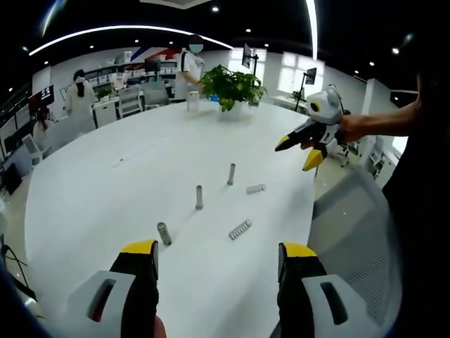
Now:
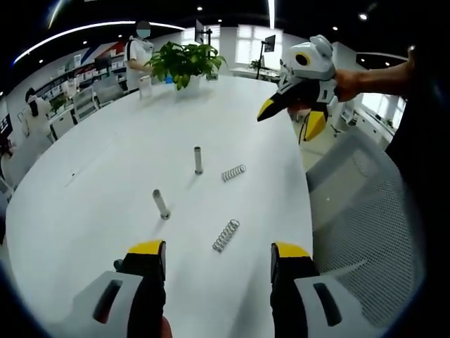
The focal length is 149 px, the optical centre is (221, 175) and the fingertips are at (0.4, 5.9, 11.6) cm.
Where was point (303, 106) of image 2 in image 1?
[312, 144]
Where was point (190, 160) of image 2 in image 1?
[225, 173]
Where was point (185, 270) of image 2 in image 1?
[200, 250]
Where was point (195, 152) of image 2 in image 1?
[231, 167]
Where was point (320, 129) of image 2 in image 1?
[317, 163]
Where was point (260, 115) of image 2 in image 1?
[278, 146]
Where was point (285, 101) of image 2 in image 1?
[299, 138]
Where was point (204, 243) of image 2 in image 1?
[222, 232]
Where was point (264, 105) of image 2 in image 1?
[282, 139]
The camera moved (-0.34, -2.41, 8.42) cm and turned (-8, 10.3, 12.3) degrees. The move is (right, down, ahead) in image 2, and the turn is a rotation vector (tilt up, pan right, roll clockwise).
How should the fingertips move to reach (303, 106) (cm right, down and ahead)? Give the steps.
Match in image 1: (312, 144)
Lens distortion: too large to triangulate
Estimated depth ≈ 23.1 cm
Right of the camera ≈ 15.7 cm
Down from the camera ≈ -13.1 cm
From the fingertips = (right, down, depth) - fingertips = (15.7, -13.1, 23.1) - (0.4, 5.9, 11.6) = (15.3, -19.0, 11.5) cm
Between the fingers? no
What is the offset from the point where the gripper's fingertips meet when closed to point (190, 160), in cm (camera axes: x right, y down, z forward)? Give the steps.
Match in image 1: (225, 173)
Lens distortion: small
Without the rotation = (225, 173) rotated by (8, -10.3, -12.3) degrees = (195, 154)
Shift in y = 154 - 160 = -6 px, too small to triangulate
Estimated depth ≈ 31.7 cm
Right of the camera ≈ -6.8 cm
Down from the camera ≈ -3.1 cm
From the fingertips = (right, down, depth) - fingertips = (-6.8, -3.1, 31.7) - (0.4, 5.9, 11.6) = (-7.2, -9.0, 20.1) cm
Between the fingers? no
